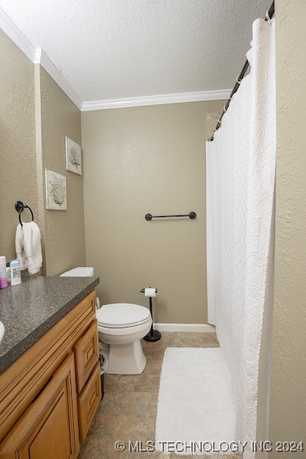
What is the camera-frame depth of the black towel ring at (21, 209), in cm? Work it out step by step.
Opposite edges: (15, 203), (22, 225)
True span parallel to the image plane ~ 14.8 cm
Span in the image = sqrt((22 - 15)**2 + (225 - 203)**2) = 23 px
Focal length ~ 220 px
Depth = focal length * true span / span in the image = 220 * 14.8 / 23 = 141.6 cm
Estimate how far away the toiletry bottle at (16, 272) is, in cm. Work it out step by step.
Opposite edges: (14, 259), (16, 285)
True span parallel to the image plane ~ 14.3 cm
Span in the image = sqrt((16 - 14)**2 + (285 - 259)**2) = 26 px
Depth = focal length * true span / span in the image = 220 * 14.3 / 26 = 121.0 cm
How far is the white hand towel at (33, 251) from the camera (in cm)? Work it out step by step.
Opposite edges: (30, 221), (34, 274)
True span parallel to the image plane ~ 33.0 cm
Span in the image = sqrt((34 - 30)**2 + (274 - 221)**2) = 53 px
Depth = focal length * true span / span in the image = 220 * 33.0 / 53 = 137.0 cm
